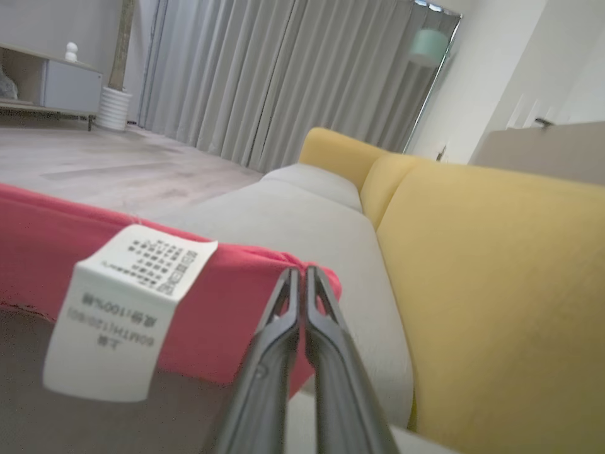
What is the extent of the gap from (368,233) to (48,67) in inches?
93.54

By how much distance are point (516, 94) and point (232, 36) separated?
2.789m

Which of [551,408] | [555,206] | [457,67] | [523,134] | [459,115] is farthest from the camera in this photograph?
[457,67]

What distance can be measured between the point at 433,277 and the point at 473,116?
4.631 feet

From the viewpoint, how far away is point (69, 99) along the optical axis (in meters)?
2.273

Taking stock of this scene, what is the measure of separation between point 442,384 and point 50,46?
3.215 metres

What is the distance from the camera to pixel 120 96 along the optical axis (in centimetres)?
278.2

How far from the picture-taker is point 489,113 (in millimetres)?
1464

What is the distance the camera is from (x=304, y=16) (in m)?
3.104

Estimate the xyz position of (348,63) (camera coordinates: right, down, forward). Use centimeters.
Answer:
(44.5, -158.5, 314.2)

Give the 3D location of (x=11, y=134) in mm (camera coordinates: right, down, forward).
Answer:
(-1755, -561, 1842)

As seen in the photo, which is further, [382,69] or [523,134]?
[382,69]

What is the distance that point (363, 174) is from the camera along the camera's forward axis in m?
2.501

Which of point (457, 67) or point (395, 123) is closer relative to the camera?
point (457, 67)

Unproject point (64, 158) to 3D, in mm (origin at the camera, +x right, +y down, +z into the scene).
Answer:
(-1359, -392, 1768)

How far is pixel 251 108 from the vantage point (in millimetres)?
3352

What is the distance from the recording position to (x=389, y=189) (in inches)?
57.49

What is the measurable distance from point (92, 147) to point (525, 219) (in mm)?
2524

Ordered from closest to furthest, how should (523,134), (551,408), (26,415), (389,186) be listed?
(26,415) < (551,408) < (523,134) < (389,186)

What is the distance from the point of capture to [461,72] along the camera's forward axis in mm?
2227

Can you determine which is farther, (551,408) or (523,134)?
(523,134)

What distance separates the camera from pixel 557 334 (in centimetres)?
32.3

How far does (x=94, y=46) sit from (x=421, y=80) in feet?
9.667
